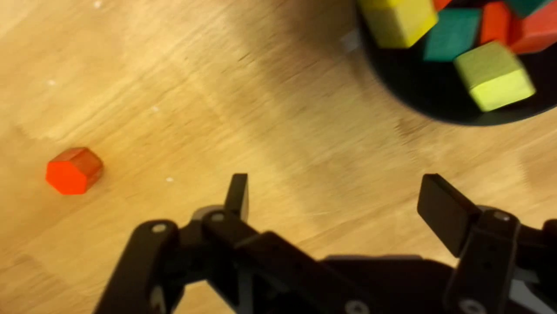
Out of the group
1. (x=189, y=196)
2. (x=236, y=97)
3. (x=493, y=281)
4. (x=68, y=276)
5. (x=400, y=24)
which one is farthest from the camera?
(x=68, y=276)

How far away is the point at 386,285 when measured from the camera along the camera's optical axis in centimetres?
8.5

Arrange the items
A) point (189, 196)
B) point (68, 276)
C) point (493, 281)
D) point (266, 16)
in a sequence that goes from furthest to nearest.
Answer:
point (68, 276) > point (189, 196) > point (266, 16) > point (493, 281)

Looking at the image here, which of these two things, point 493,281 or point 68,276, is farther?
point 68,276

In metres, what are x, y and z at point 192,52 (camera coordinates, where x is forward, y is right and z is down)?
(0.260, -0.071, -0.086)

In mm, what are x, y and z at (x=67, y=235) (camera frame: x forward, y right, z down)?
(356, -237, 85)

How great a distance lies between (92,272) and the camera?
38.2 centimetres

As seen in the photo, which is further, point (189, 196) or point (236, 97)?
point (189, 196)

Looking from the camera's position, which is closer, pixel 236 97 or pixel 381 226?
pixel 236 97

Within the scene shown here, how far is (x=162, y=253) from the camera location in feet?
0.310

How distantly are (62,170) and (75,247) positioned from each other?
129mm

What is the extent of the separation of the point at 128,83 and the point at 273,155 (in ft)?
0.459

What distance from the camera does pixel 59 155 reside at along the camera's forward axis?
0.293 meters

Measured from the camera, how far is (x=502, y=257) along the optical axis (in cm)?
8.7

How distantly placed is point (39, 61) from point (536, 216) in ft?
1.576

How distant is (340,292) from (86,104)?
29.3 cm

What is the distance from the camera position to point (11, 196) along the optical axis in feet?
1.099

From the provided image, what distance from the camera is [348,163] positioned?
0.301 meters

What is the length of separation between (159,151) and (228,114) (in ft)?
0.258

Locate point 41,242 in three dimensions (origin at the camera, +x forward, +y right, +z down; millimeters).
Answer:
(363, -271, 95)

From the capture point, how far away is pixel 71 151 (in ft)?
0.976

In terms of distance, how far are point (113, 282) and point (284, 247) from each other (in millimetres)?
46

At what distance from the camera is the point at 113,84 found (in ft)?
0.901
